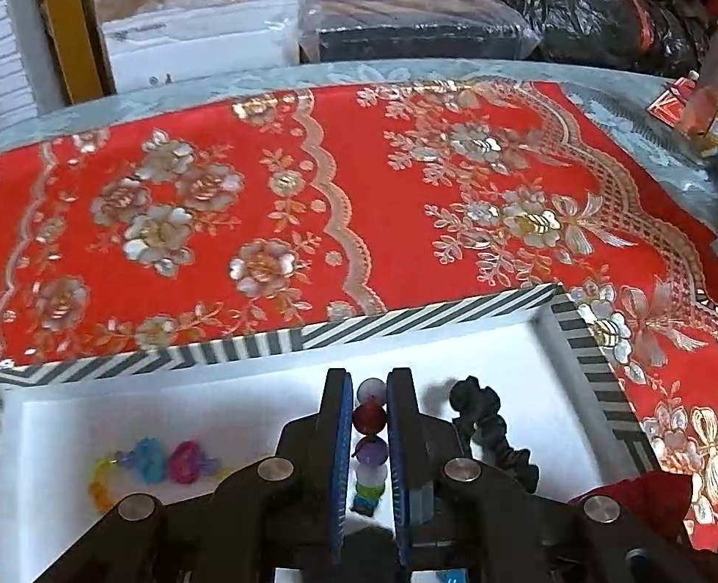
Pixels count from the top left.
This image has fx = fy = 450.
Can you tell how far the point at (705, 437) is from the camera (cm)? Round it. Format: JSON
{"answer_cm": 22}
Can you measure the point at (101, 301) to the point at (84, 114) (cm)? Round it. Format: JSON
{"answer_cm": 28}
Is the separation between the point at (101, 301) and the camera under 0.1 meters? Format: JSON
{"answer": false}
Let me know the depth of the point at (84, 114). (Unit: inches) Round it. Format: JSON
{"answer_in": 16}
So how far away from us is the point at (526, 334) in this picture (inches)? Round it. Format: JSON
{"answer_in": 10}
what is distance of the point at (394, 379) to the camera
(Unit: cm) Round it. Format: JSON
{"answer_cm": 12}
